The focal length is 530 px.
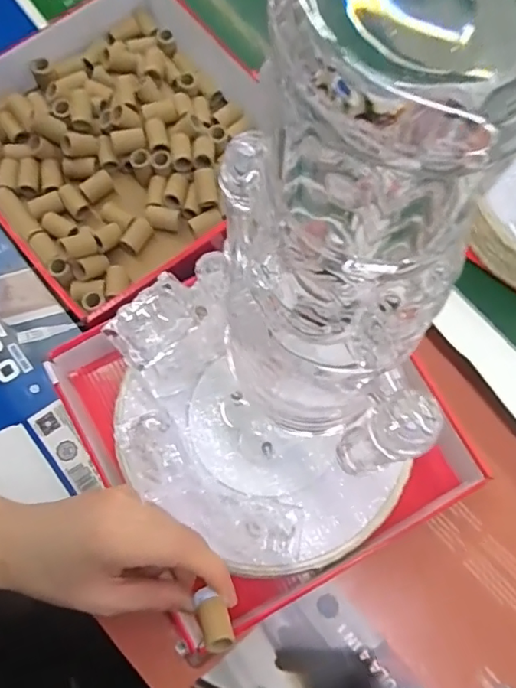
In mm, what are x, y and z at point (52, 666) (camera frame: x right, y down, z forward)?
(-173, 272, 407)

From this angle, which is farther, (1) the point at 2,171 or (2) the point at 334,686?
(1) the point at 2,171

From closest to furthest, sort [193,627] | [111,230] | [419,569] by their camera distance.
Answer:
[193,627]
[419,569]
[111,230]

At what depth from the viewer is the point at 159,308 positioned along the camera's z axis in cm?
29.7

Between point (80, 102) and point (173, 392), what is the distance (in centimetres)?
27.0

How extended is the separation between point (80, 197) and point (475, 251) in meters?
0.333

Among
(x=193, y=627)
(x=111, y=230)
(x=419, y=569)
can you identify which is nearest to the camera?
(x=193, y=627)

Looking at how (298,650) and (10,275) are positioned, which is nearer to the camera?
(298,650)

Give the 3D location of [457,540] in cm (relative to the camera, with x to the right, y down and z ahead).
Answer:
(15.1, 15.0, 38.9)

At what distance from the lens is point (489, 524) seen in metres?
0.396

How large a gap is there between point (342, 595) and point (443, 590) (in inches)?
2.99

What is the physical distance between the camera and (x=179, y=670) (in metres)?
0.344

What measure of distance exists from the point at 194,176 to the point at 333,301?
327 mm

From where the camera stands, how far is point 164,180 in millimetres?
463

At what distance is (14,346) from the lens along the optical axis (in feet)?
1.390

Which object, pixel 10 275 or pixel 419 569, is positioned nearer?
pixel 419 569

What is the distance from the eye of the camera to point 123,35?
0.512 metres

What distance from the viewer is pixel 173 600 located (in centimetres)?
29.4

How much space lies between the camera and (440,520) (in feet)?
1.289

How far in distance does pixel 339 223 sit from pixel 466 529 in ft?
1.092

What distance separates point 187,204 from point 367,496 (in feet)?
0.893

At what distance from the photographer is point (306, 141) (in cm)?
12.2

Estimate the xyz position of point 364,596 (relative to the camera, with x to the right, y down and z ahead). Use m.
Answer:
(0.078, 0.187, 0.370)
